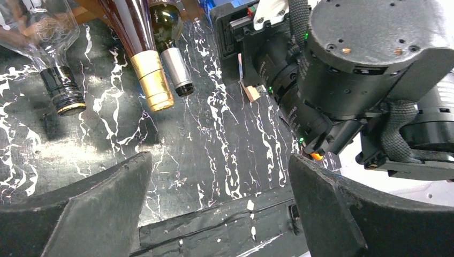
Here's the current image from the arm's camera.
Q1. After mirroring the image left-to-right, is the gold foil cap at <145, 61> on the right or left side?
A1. right

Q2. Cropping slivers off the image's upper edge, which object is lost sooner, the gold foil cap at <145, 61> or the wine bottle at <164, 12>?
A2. the wine bottle

